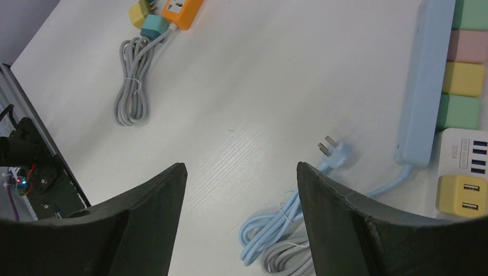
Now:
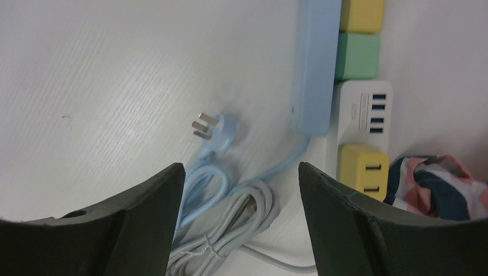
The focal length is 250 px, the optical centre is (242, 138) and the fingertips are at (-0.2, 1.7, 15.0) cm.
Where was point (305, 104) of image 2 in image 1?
[409, 139]
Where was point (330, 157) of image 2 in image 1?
[430, 187]
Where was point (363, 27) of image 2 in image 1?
[464, 92]
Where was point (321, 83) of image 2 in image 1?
[424, 125]
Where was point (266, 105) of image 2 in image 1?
[375, 142]
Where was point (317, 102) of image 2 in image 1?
[421, 138]
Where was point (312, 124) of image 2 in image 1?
[415, 153]
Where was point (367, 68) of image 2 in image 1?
[468, 122]
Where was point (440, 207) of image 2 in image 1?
out of view
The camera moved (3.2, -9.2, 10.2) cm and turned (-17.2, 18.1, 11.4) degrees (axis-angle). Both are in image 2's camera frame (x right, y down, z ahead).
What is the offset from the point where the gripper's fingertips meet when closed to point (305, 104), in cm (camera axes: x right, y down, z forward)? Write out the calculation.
In image 1: (409, 139)
Lens distortion: small
Corrected for the turn = (409, 139) rotated by (17.2, -18.1, -11.4) degrees = (308, 43)
Disparity in y = 43 - 104 = -61 px
Pixels from centre = 43 - 138 = -95 px
Depth = (focal length * move down - pixels from centre * move ahead) / disparity = (250 * (-9.2) - (-95) * 10.2) / (-61) = (-2300 - (-969)) / (-61) = -1331 / (-61) = 21.8 cm
Right of the camera = (x - centre x) * depth / focal length = (305 - 242) * 21.8 / 250 = 5.5 cm
Down from the camera = (y - centre y) * depth / focal length = (104 - 138) * 21.8 / 250 = -3.0 cm
From the fingertips = (right, down, depth) - fingertips = (5.5, -3.0, 21.8) - (-0.2, 1.7, 15.0) = (5.7, -4.7, 6.8) cm
Between the fingers? no
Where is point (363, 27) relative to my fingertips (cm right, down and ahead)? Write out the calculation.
In image 1: (464, 92)
Lens distortion: small
Corrected for the turn = (464, 92) rotated by (17.2, -18.1, -11.4) degrees = (349, -9)
Disparity in y = -9 - 27 = -36 px
Pixels from centre = -9 - 138 = -147 px
Depth = (focal length * move down - pixels from centre * move ahead) / disparity = (250 * (-9.2) - (-147) * 10.2) / (-36) = (-2300 - (-1499.4)) / (-36) = -800.6 / (-36) = 22.2 cm
Right of the camera ~ 10.9 cm
Down from the camera ~ -10.0 cm
From the fingertips = (right, down, depth) - fingertips = (10.9, -10.0, 22.2) - (-0.2, 1.7, 15.0) = (11.1, -11.7, 7.2) cm
Between the fingers? no
